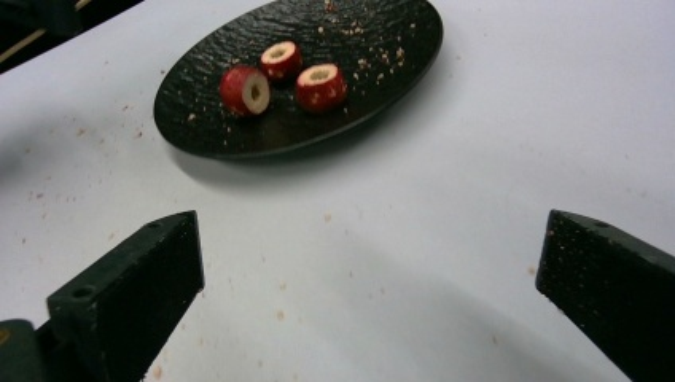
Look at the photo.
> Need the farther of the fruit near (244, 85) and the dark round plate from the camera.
The dark round plate.
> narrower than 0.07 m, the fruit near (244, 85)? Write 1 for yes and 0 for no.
1
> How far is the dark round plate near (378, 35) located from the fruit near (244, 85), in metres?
About 0.107 m.
